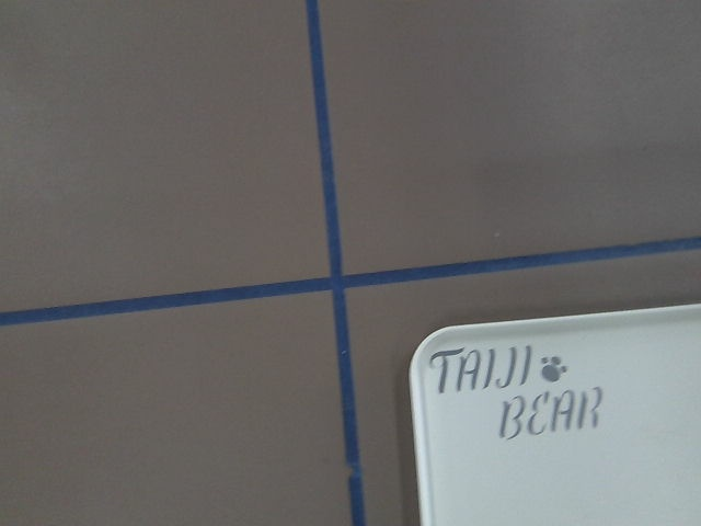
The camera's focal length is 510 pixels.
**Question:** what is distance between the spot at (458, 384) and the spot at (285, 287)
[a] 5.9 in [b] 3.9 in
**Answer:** [a]

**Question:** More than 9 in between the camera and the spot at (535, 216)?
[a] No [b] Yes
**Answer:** [b]

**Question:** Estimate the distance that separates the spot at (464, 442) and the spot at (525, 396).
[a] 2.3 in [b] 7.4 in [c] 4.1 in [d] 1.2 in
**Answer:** [a]

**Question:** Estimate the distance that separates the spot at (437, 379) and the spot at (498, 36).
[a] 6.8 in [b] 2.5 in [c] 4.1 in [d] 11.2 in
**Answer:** [d]

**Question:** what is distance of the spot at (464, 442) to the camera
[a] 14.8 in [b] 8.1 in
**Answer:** [a]

